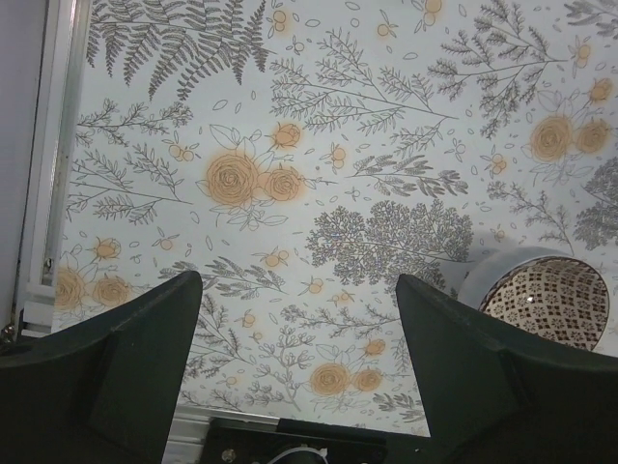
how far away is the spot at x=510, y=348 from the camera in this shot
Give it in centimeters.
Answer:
About 7.6 centimeters
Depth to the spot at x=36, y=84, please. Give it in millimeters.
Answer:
About 279 millimeters
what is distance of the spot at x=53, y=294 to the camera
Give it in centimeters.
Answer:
About 32.8 centimeters
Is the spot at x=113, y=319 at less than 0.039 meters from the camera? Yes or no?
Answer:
No
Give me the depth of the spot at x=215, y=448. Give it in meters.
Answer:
About 0.384 meters
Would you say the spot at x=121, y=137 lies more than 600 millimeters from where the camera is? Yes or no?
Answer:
No
